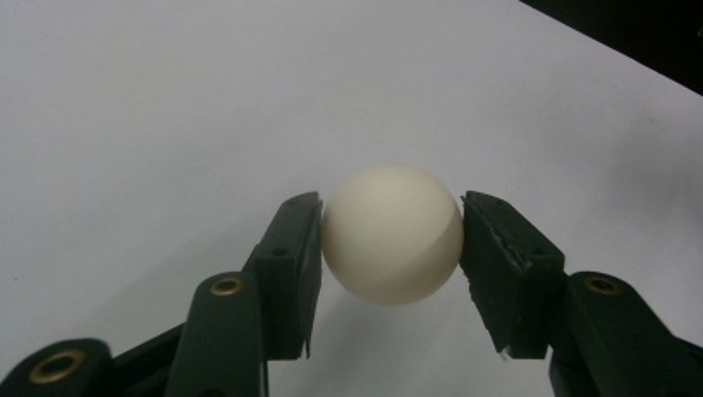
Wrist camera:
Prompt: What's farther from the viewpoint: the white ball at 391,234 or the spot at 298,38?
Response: spot at 298,38

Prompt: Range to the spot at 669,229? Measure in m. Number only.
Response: 0.214

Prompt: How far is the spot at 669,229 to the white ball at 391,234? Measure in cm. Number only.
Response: 22.5

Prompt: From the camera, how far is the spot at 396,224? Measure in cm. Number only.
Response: 7.7

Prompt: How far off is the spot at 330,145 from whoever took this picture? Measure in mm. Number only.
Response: 200

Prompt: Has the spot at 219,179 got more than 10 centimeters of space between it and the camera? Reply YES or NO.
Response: YES

